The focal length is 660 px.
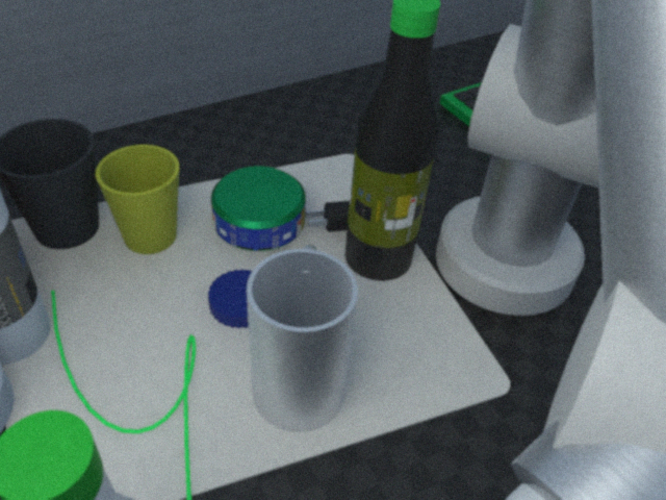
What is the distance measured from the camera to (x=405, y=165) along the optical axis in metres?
0.479

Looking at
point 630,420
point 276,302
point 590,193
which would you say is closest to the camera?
point 630,420

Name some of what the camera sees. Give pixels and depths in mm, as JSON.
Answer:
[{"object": "bottle", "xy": [394, 149], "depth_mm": 469}, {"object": "mug", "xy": [300, 356], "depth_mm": 397}, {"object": "can", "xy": [258, 208], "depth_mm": 569}]

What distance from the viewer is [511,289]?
0.526m

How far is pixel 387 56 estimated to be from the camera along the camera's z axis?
447mm

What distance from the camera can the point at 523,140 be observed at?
453mm

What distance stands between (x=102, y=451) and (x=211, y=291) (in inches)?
5.82

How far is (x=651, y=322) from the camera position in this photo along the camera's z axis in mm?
241

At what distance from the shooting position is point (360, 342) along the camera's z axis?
1.698 ft

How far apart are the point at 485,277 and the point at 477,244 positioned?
36mm

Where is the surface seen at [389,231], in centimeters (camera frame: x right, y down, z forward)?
(4.5, -1.4, 52.4)

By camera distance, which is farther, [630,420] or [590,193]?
[590,193]

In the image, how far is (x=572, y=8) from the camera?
34.6cm

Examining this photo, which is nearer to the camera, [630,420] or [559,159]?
[630,420]

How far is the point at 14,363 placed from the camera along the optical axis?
0.484m

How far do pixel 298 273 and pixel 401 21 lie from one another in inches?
6.88

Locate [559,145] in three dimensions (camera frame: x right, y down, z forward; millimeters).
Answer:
(149, -69, 443)

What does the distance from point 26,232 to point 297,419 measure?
313mm
